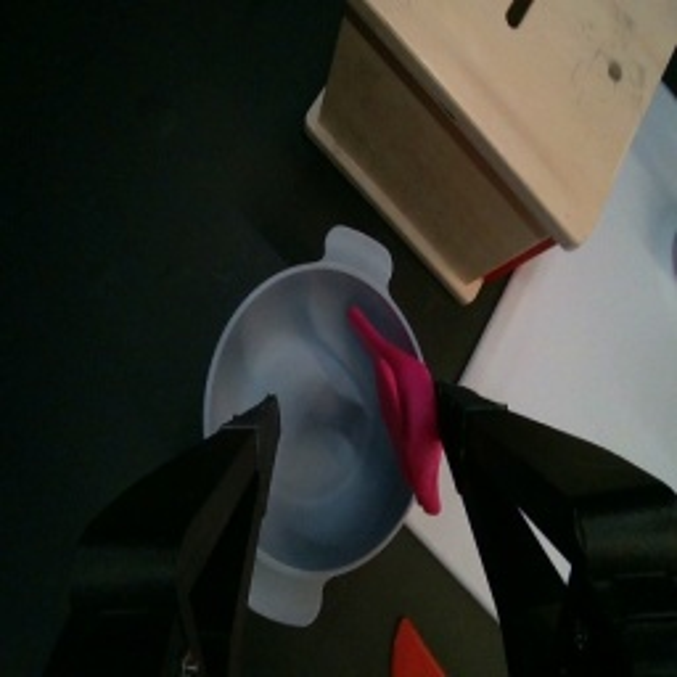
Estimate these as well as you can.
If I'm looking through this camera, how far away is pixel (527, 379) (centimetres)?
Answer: 31.0 cm
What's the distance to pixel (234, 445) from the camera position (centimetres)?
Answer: 10.6 cm
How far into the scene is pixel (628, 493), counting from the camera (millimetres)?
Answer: 75 mm
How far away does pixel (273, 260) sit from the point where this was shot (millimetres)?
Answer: 287 mm
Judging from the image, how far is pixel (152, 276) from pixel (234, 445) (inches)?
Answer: 7.7 in
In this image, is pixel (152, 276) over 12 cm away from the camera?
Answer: yes
